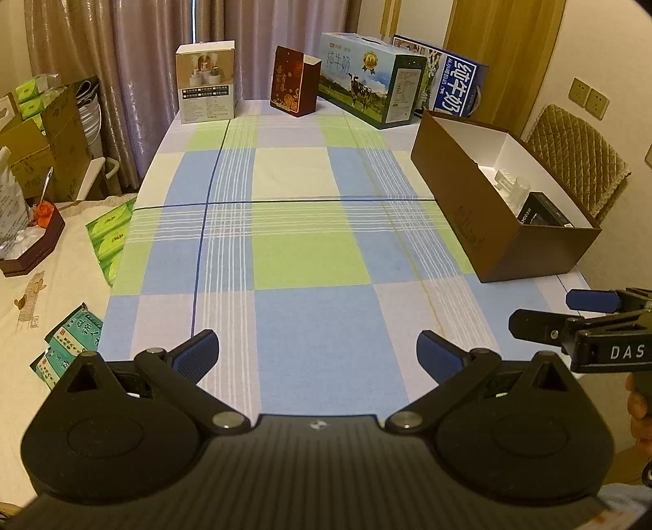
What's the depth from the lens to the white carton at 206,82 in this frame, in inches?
21.6 in
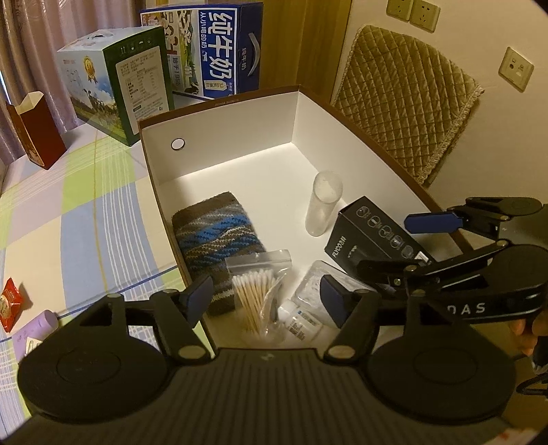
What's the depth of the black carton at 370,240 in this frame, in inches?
9.2 in
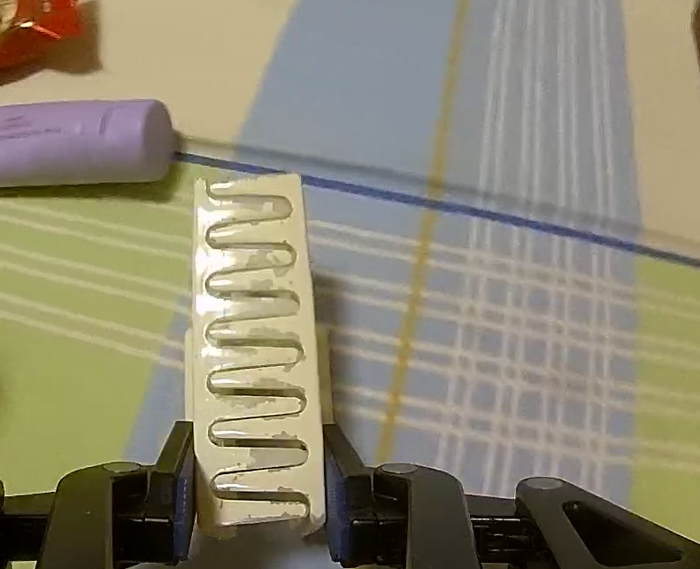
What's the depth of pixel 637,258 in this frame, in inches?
8.2 in
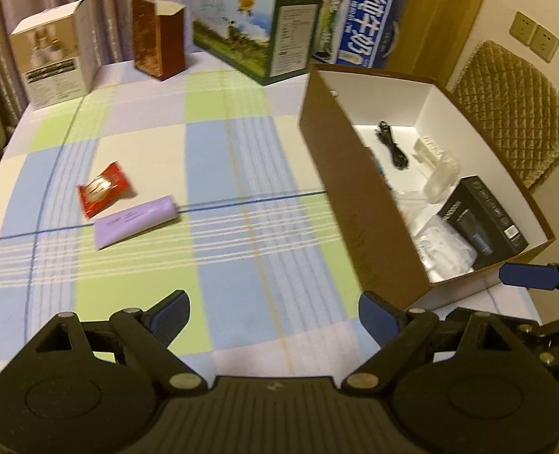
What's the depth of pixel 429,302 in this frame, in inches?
9.8 in
